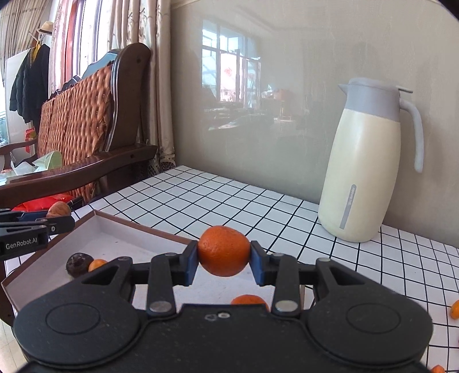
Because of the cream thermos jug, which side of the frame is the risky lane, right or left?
Right

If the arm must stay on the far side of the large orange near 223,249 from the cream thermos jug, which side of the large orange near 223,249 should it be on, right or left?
Left

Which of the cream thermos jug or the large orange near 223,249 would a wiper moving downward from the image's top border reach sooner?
The cream thermos jug

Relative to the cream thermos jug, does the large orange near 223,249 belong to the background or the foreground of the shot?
The foreground

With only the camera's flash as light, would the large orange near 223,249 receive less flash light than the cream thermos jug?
No

